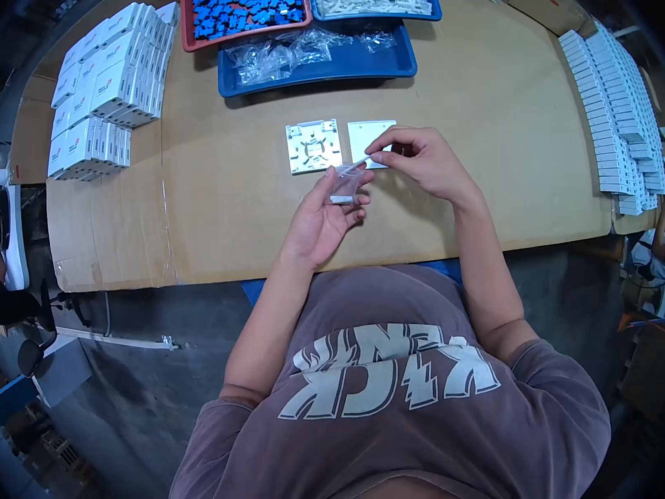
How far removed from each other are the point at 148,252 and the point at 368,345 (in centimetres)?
47.6

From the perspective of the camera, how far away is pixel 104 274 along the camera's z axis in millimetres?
450

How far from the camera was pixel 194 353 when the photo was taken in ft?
4.193

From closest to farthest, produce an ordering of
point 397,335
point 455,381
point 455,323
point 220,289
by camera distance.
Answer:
point 455,381
point 397,335
point 455,323
point 220,289

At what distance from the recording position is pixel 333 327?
1.078 feet

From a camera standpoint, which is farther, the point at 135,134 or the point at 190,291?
the point at 190,291

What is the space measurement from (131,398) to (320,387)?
2245 mm

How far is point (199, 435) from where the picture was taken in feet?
0.738

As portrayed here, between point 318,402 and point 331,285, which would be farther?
point 331,285

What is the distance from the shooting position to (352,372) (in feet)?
0.846

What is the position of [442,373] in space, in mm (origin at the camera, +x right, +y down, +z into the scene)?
(117, 128, 228)

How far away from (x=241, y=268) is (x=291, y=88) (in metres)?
0.351

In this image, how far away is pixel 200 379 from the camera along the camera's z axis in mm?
1299

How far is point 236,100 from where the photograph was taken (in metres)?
0.395

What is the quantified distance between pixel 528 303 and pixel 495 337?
121.4 cm

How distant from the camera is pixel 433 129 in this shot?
276 mm

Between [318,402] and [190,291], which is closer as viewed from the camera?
[318,402]

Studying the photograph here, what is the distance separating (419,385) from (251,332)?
255mm

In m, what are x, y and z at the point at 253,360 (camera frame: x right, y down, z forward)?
(-0.120, 0.172, 0.356)

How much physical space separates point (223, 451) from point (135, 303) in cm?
154.2

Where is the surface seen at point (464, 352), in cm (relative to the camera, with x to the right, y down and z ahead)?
(15.4, 11.7, 24.9)

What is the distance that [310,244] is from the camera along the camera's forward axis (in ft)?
1.178

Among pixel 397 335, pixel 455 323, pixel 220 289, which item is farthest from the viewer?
pixel 220 289
